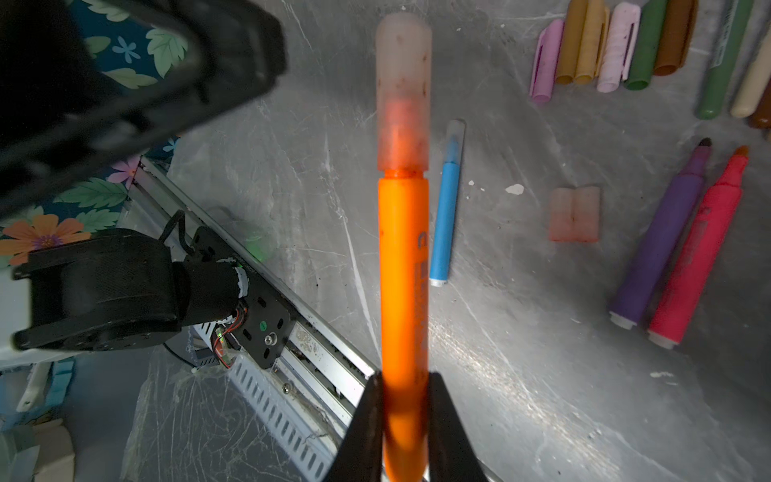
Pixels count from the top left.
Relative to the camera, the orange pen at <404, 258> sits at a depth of 7.4 cm.
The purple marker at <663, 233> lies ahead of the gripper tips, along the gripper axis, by 8.9 cm.
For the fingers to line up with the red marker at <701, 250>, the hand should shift 18.2 cm right.
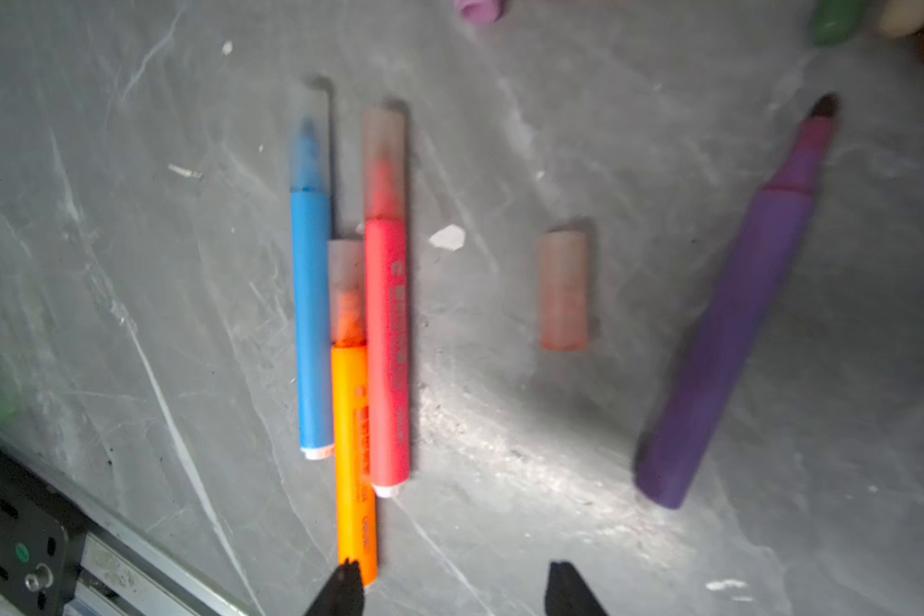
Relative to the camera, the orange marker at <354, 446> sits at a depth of 16.8 cm.
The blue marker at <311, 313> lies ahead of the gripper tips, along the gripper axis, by 9.1 cm.
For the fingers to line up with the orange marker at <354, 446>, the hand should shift 3.5 cm left.
